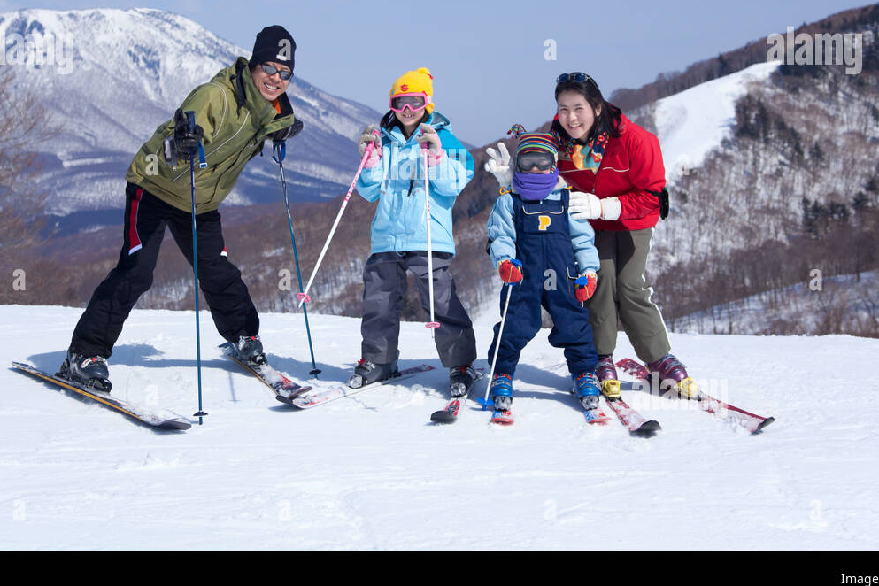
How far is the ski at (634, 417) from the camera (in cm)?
384.2
